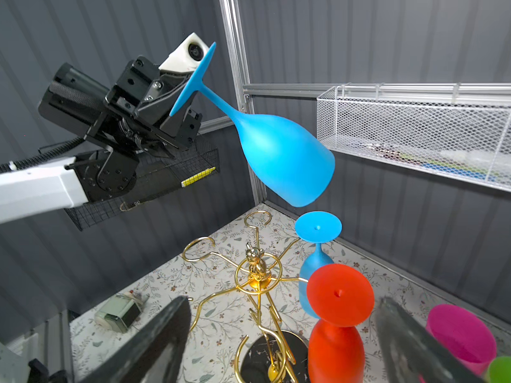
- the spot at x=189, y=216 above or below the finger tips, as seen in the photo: above
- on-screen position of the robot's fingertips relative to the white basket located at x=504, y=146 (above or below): below
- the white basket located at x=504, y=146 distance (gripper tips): 15.2 in
